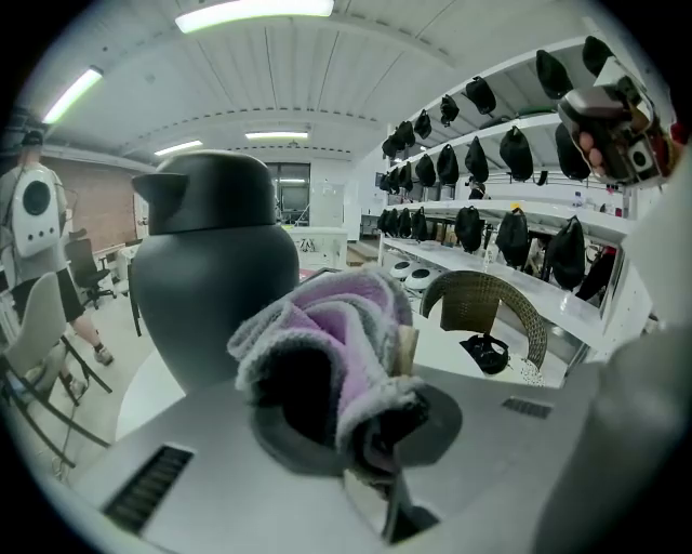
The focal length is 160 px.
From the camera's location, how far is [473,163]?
25.14 inches

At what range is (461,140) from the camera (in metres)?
0.719

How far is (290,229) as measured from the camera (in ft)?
4.147

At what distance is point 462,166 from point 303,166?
457.1 cm

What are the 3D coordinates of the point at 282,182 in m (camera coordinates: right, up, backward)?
(-1.981, 2.746, -4.278)

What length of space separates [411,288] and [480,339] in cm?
98.4

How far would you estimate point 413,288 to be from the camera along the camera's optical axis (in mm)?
1482

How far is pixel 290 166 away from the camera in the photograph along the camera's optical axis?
416.7cm

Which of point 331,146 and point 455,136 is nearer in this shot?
point 455,136

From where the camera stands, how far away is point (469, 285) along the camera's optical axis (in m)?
0.612

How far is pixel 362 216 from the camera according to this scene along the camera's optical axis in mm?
4800

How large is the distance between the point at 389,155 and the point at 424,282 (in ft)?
4.497

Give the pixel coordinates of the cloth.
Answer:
(325,334)

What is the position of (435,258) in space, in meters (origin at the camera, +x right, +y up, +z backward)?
(0.639, 0.122, -1.130)

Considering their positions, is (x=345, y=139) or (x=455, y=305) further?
(x=345, y=139)

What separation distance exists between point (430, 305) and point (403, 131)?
58.85 inches

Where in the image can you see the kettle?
(212, 282)

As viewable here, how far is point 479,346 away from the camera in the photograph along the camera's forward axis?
0.505 meters

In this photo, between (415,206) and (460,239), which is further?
(415,206)
